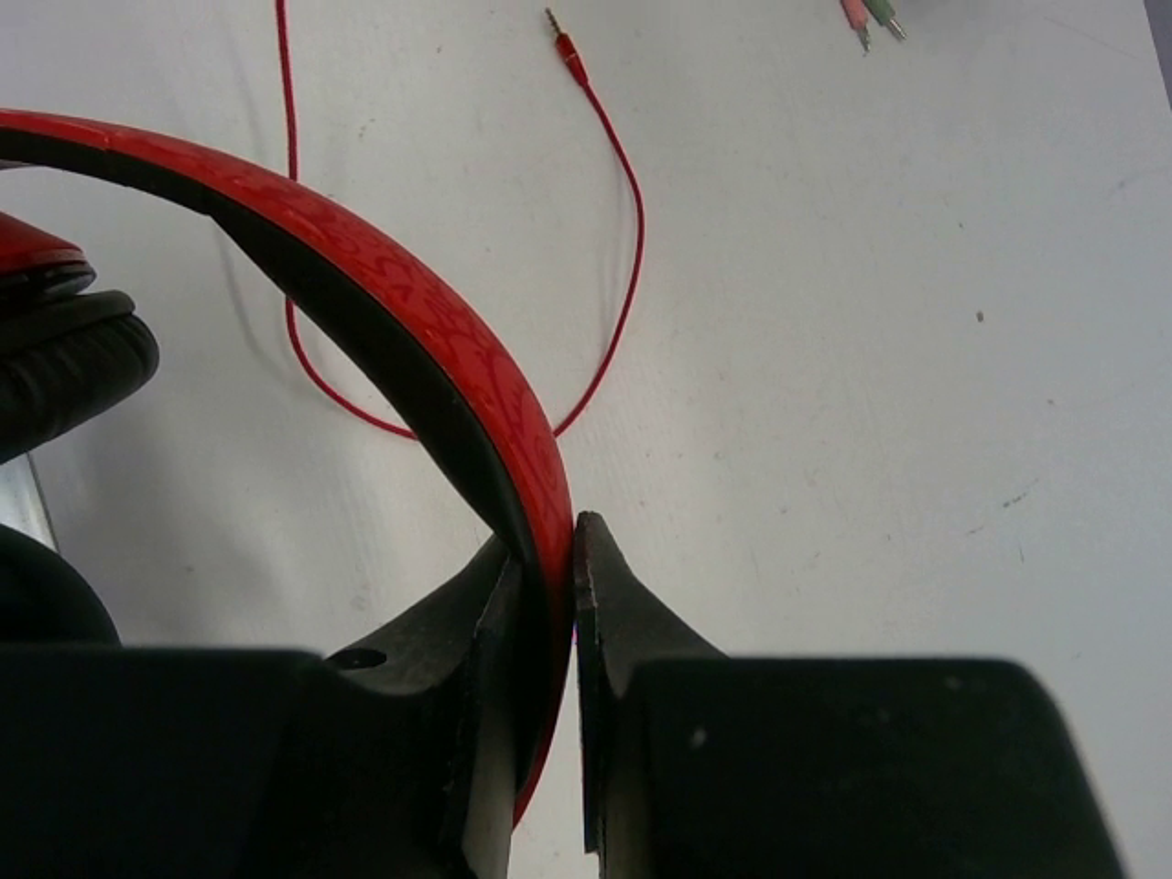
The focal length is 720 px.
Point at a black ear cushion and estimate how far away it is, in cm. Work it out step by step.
Pixel: (59, 383)
Opposite edges: (47, 340), (85, 417)
Apparent size = √((85 − 47)² + (417 − 340)²) = 86 px
True size ≈ 1.5 cm
Depth = focal length × true size / apparent size = 720 × 1.5 / 86 = 12.6 cm
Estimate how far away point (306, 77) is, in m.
0.314
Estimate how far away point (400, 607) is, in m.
0.311
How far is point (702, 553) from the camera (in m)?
0.359
